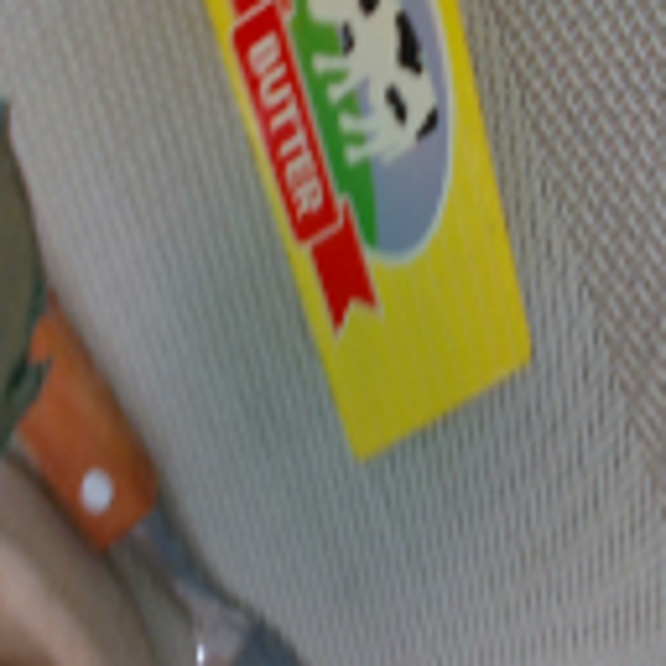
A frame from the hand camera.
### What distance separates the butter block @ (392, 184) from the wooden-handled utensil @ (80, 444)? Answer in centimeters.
Somewhere around 7.6 centimeters.

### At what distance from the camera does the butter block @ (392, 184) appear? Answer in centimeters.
The depth is 9.8 centimeters.

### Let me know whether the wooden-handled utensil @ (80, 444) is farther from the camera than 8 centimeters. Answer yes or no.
Yes

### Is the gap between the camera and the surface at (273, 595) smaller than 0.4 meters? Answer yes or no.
Yes

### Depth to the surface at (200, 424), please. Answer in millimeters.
The depth is 138 millimeters.

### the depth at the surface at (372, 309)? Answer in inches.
Its depth is about 4.1 inches.

